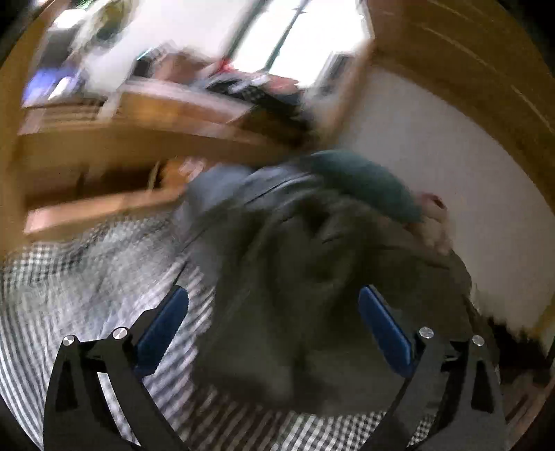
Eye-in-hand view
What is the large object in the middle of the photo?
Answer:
It is a heap of dark, crumpled fabric.
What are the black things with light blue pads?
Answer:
Gripper fingers
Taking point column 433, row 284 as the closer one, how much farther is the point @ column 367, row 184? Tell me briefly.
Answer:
The point @ column 367, row 184 is 32.8 centimeters farther back.
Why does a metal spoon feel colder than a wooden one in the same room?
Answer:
Metal conducts heat away from your hand faster than wood does.
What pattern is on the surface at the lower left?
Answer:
It has a black and white checked pattern.
